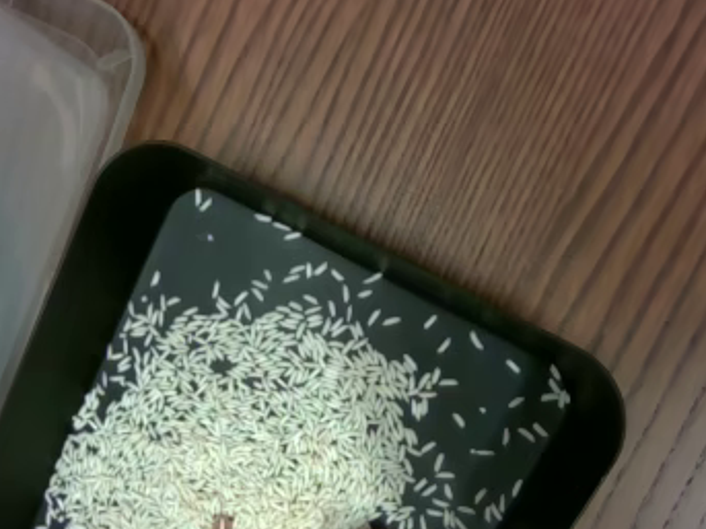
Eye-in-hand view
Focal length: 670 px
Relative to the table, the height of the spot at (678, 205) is 0.000 metres.
